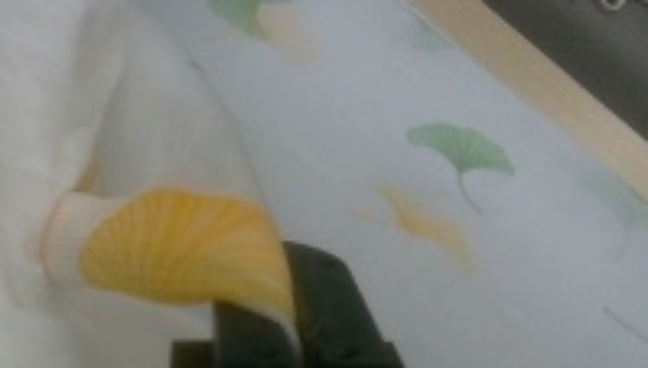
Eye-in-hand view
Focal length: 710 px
Query: I need to know which is nearer the camera, the spot at (x=200, y=1) or the spot at (x=447, y=330).
Result: spot at (x=447, y=330)
Query: Find how much deeper the spot at (x=591, y=154) is than the spot at (x=486, y=288) in this image. In centimetres, please. Digits only.
Result: 9.6
Query: What's the straight distance from the spot at (x=457, y=291) over to the printed cloth at pixel (x=496, y=268)? In centimetres, please. Digits only.
Result: 2.7
Query: How far away does the printed cloth at pixel (x=496, y=268) sit from the point where this was shot? In centimetres, please. Digits only.
Result: 32.1
Query: Estimate depth: the spot at (x=457, y=291). In centimetres, please. Digits only.
Result: 30.4
Query: Is the spot at (x=564, y=180) less than 60 cm away from where the picture was taken?
Result: yes
